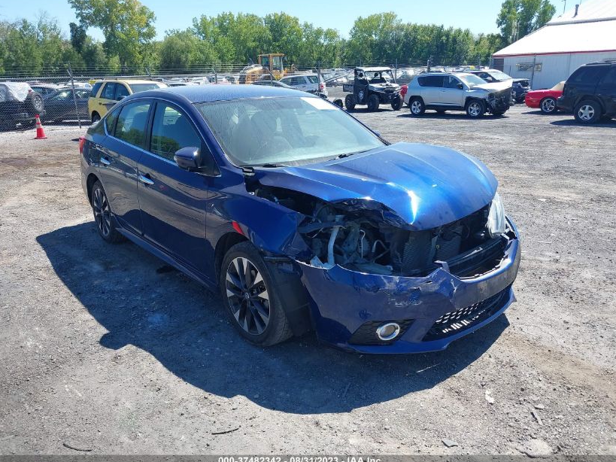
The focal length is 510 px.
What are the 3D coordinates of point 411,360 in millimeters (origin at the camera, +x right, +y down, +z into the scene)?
(702, 885, 3488)

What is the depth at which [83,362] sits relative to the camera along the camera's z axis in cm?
361

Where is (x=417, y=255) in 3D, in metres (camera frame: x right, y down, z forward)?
(0.72, 0.16, 3.33)

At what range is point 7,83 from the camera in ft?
58.0

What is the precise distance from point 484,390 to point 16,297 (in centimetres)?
408

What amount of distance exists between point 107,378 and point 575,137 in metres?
13.6

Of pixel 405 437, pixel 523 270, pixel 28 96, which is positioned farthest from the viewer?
pixel 28 96

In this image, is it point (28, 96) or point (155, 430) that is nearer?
point (155, 430)

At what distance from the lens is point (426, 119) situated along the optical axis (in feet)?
66.7

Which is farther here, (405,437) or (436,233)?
(436,233)

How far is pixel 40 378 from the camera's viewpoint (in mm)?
3426

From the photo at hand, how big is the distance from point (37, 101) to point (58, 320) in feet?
57.1

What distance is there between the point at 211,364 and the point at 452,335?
1635 mm

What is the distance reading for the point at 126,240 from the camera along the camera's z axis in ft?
19.5

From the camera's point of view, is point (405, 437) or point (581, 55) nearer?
point (405, 437)

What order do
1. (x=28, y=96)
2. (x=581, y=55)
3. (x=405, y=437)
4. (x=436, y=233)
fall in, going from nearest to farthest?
(x=405, y=437) < (x=436, y=233) < (x=28, y=96) < (x=581, y=55)

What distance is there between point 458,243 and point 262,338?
5.03ft

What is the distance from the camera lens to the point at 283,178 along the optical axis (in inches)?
139

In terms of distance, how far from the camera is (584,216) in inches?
253

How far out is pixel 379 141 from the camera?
478cm

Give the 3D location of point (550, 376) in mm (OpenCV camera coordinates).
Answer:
(1542, 924, 3254)

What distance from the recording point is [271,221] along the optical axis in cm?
340

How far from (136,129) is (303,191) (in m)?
2.43
